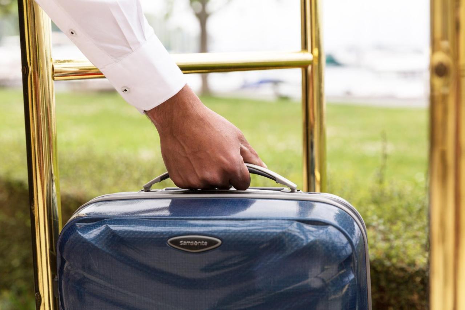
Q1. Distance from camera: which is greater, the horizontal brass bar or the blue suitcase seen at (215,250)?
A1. The horizontal brass bar, by depth.

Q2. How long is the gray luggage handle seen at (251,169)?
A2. 20.2 cm.

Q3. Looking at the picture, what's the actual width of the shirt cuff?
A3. Approximately 8.3 cm.

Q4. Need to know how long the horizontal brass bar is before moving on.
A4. That's around 38.2 cm.

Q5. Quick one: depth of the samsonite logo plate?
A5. Looks like 94.8 cm.

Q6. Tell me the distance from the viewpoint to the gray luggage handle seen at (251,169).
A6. The depth is 102.6 cm.

